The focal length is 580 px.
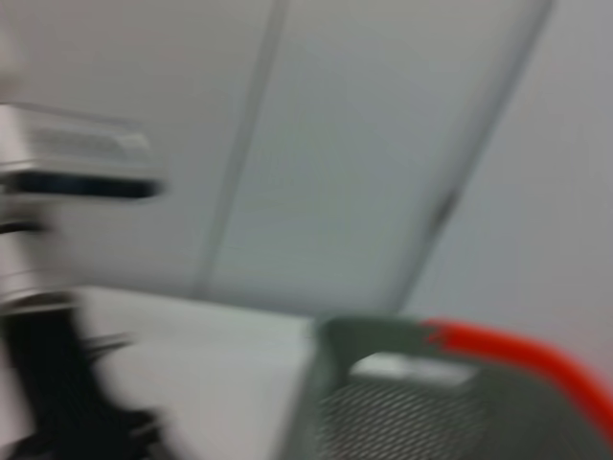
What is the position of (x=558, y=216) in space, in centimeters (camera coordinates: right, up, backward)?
(23.8, 1.7, -56.4)

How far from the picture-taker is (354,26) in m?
0.579

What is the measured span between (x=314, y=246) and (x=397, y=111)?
0.628ft

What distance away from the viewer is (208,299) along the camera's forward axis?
72.2 cm

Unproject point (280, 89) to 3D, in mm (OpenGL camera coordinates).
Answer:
(-33, 148, -598)

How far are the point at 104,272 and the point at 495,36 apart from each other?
19.82 inches

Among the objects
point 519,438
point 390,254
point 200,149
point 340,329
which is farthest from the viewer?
point 390,254

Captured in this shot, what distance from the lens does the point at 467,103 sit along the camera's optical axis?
2.138 ft

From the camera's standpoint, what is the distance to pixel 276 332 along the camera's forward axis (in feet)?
2.267

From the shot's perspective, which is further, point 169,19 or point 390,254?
point 390,254

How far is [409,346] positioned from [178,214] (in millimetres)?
316

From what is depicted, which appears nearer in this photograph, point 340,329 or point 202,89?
point 340,329

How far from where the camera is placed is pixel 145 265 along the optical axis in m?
0.679

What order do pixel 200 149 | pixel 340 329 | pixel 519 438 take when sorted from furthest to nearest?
pixel 200 149
pixel 519 438
pixel 340 329

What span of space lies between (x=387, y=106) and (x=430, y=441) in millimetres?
343

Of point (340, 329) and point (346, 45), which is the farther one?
point (346, 45)

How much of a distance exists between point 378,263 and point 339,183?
5.32 inches

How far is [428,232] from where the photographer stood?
741mm

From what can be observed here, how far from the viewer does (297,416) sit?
0.405 m

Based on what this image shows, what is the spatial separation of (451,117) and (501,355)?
288mm

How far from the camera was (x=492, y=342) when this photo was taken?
48.0 centimetres

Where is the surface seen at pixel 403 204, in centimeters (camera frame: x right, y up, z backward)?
(11.2, 3.5, -70.8)

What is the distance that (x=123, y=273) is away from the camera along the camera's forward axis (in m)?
0.679
